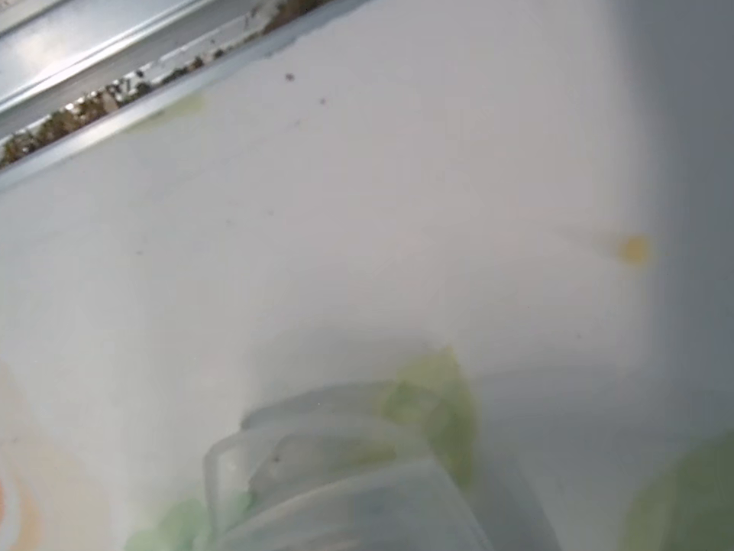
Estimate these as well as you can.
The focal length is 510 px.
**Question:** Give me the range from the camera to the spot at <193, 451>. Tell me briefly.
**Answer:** It's roughly 9.3 cm from the lens.

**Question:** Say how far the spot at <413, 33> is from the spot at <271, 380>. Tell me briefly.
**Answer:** About 5.7 cm, straight-line.

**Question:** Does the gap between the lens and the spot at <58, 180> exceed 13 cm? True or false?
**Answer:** false

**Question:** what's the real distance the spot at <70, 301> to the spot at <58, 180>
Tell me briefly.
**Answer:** I'd say 1.9 cm.

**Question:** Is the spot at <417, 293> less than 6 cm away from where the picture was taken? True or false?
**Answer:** false

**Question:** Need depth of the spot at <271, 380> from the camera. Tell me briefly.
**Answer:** Looks like 9.0 cm.

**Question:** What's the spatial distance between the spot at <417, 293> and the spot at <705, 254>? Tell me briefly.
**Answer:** Approximately 4.7 cm.

